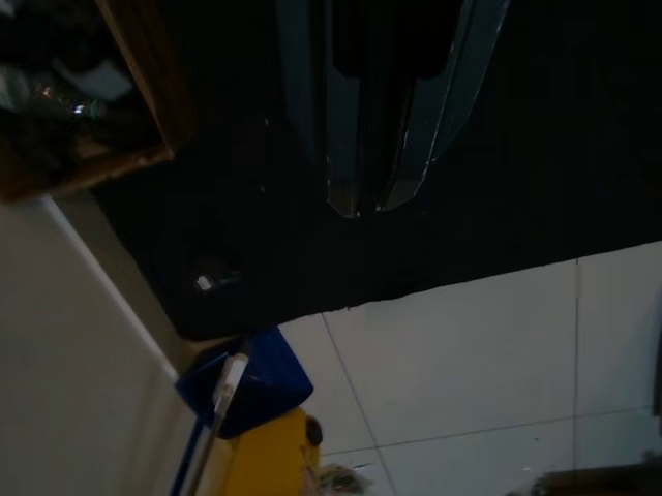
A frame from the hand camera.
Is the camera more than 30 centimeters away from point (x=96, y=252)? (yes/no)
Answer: yes
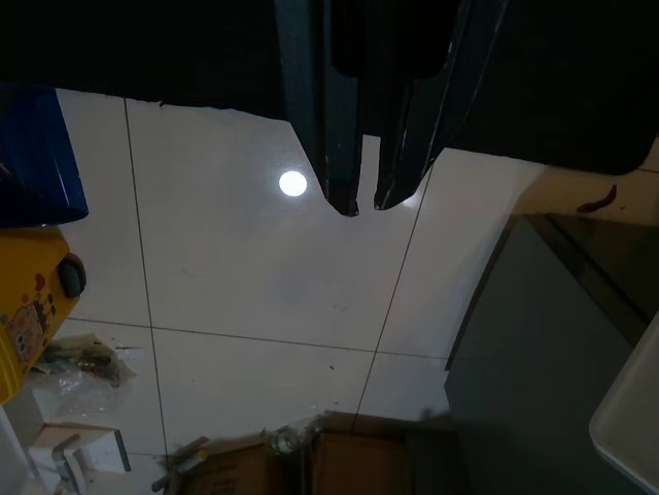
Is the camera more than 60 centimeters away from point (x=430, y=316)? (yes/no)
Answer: yes
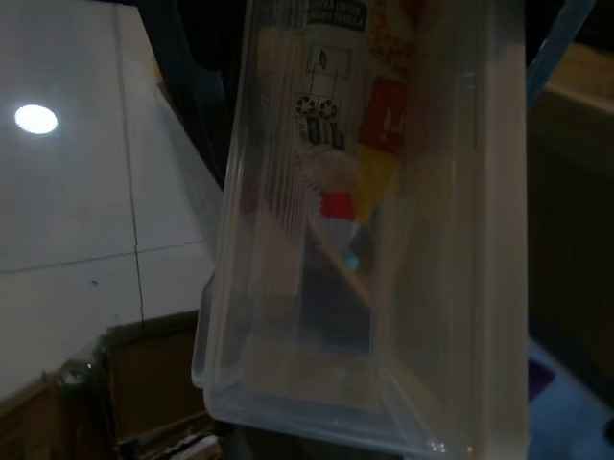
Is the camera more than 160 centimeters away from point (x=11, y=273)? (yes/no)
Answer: no
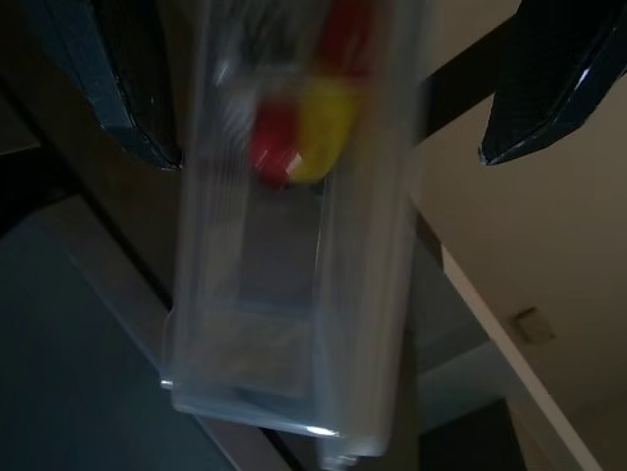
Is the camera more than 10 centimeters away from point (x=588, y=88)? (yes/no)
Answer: no
